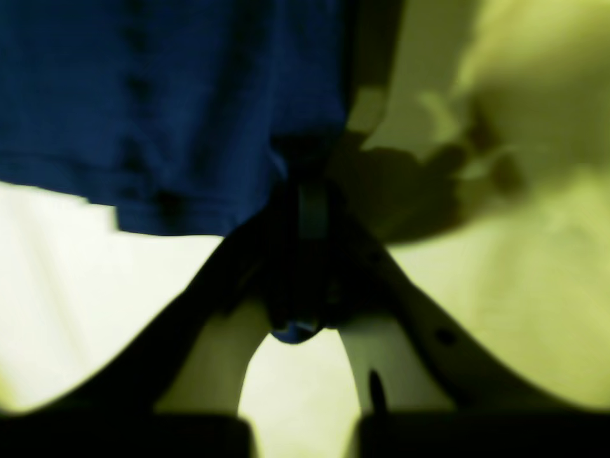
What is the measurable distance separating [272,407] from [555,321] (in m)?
0.21

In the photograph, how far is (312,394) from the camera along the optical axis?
235 millimetres

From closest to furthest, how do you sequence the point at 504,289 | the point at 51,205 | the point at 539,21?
the point at 539,21 → the point at 504,289 → the point at 51,205

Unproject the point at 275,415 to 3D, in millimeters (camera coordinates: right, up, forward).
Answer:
(-24, -148, 272)

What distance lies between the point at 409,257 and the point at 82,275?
26.6cm

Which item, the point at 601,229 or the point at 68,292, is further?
the point at 68,292

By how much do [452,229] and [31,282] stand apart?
37.9 centimetres

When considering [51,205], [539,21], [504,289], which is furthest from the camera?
[51,205]

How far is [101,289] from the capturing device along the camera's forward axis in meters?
0.28

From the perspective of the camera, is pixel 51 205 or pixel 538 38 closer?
pixel 538 38

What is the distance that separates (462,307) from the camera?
15.2cm

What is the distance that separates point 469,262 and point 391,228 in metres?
0.03

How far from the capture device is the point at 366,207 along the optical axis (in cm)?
14.6

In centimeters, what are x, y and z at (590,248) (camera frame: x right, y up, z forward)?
(9.9, -0.7, 11.9)

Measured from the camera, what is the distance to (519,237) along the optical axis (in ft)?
0.42

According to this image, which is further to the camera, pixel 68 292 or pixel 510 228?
pixel 68 292

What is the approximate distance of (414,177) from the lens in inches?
5.14

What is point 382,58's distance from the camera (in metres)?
0.11

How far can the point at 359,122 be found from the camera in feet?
0.42

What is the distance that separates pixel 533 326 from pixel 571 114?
86 millimetres

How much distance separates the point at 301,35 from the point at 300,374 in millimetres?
197

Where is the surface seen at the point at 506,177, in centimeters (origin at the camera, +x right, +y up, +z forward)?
(6.9, 1.8, 11.8)

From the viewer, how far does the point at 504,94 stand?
0.11m
